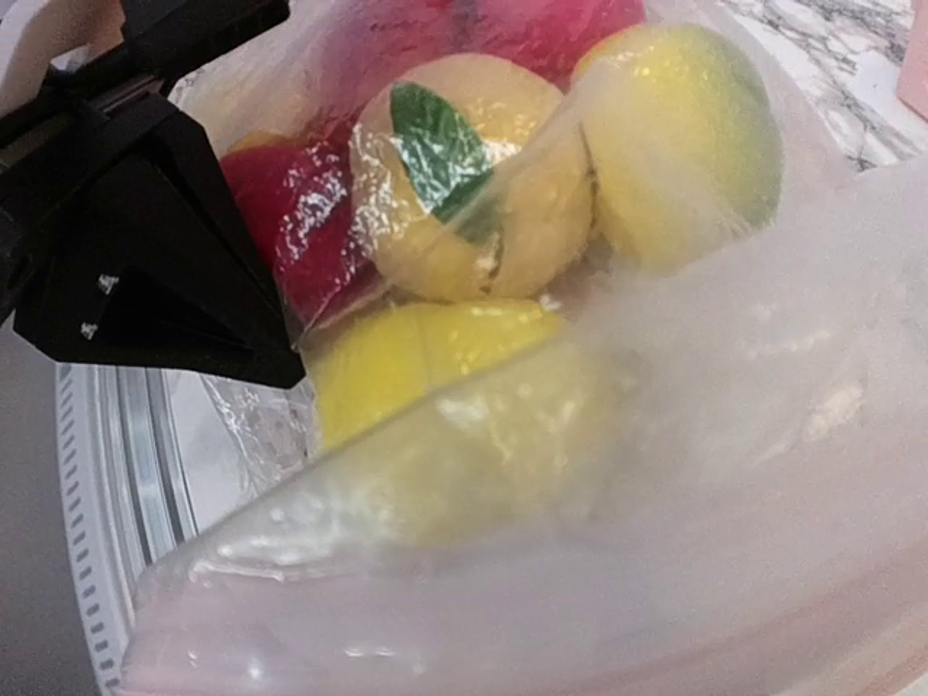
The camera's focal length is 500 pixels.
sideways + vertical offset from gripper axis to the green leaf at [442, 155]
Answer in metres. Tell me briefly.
You'd move 0.005 m to the left and 0.078 m up.
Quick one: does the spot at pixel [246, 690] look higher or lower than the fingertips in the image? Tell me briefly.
The spot at pixel [246, 690] is lower in the image.
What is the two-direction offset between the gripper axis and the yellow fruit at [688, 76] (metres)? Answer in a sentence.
Move the gripper 0.054 m to the right and 0.101 m up.
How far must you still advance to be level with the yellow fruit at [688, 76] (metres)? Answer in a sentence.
Only counting the approach direction, the yellow fruit at [688, 76] is forward of the fingertip plane by 0.056 m.
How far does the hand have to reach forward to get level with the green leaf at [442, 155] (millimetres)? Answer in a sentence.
The remaining forward travel before the fingers are even with the green leaf at [442, 155] is 56 mm.
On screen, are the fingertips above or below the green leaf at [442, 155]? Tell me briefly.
In the photo, the fingertips are below the green leaf at [442, 155].
